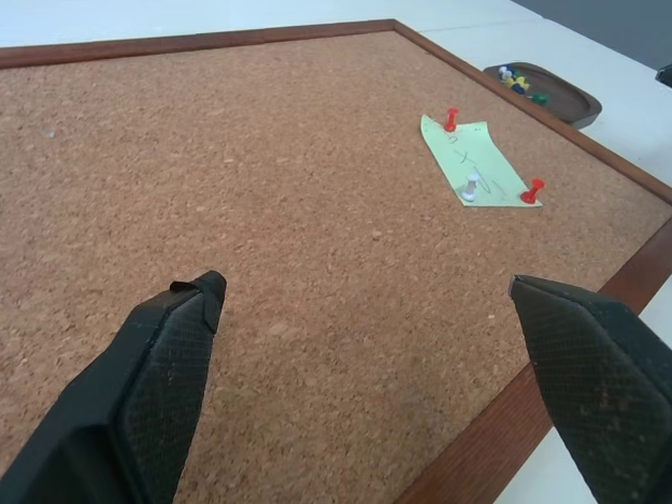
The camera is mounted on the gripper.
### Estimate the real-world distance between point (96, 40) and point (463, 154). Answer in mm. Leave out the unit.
237

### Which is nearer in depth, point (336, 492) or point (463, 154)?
point (336, 492)

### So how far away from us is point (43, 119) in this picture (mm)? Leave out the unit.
192

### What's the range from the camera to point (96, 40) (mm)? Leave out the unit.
258

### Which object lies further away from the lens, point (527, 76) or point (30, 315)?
point (527, 76)

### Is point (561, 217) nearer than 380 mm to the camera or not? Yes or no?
Yes.

